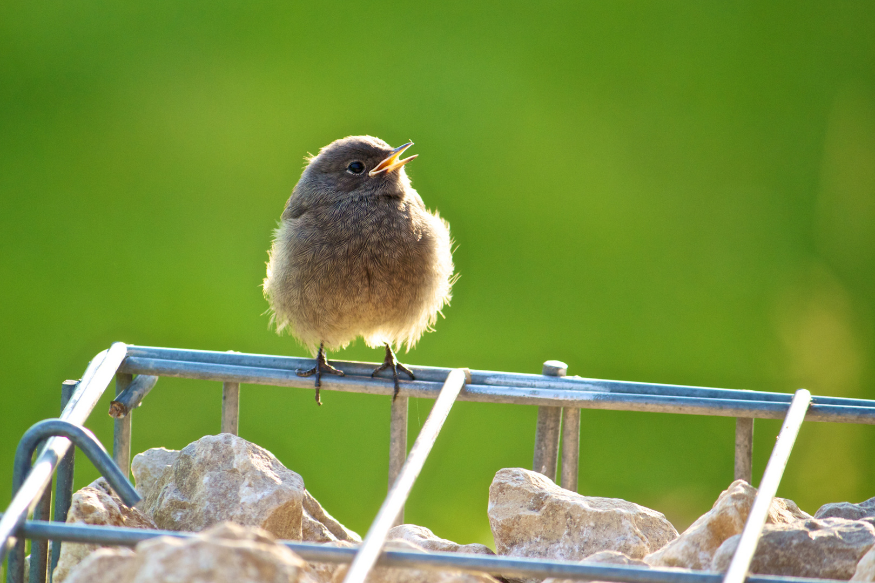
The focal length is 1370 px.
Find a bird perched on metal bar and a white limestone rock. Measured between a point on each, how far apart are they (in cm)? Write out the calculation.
Bird perched on metal bar: pixel (359, 256), depth: about 59.9 cm
White limestone rock: pixel (569, 520), depth: about 46.2 cm
Gap across the image: about 12.1 cm
Depth gap = 59.9 - 46.2 = 13.7 cm
Distance = sqrt(gap across the image^2 + depth gap^2) = sqrt(12.1^2 + 13.7^2) = 18.3 cm
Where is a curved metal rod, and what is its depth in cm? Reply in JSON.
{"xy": [80, 442], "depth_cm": 40.0}
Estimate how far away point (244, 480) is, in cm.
45.5
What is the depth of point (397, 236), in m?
0.606
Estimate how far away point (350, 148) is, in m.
0.638
